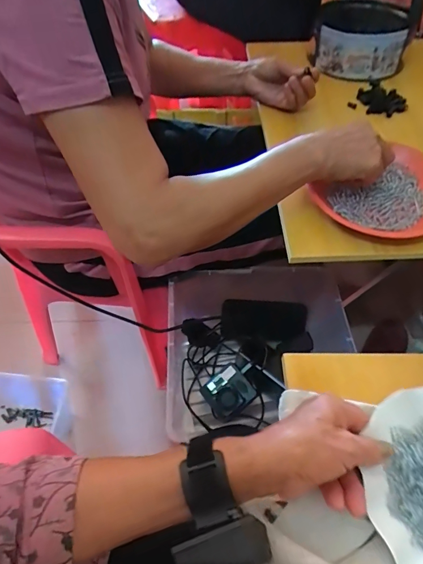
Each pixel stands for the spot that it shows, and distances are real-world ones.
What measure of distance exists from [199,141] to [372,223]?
46.8cm

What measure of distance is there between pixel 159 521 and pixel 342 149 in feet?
1.403

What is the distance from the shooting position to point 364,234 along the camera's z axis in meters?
0.500

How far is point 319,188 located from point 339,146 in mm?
68

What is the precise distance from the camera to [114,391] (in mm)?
1018

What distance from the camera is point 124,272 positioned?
62.1 cm

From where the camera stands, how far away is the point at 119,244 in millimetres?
409

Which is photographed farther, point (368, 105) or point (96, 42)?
point (368, 105)

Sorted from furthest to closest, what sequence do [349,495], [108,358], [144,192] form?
[108,358]
[144,192]
[349,495]

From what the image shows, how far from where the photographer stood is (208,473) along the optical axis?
28.8 centimetres

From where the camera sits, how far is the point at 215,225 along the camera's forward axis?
0.415 m

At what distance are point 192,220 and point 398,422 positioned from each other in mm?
281

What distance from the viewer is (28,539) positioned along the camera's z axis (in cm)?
26.8

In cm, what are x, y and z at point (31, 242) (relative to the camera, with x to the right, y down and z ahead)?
(-25.5, -5.5, 54.4)

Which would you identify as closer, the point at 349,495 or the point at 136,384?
the point at 349,495

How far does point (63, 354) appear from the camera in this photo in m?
0.994

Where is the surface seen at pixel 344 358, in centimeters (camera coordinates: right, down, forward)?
(15.3, 8.8, 43.8)

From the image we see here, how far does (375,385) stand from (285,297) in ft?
1.054

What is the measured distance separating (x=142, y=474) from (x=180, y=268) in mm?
409

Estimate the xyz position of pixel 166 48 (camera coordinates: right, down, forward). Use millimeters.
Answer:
(-88, -457, 770)

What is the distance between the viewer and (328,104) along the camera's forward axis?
2.467ft

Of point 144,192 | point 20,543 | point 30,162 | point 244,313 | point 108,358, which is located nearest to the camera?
point 20,543

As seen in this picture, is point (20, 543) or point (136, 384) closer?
point (20, 543)
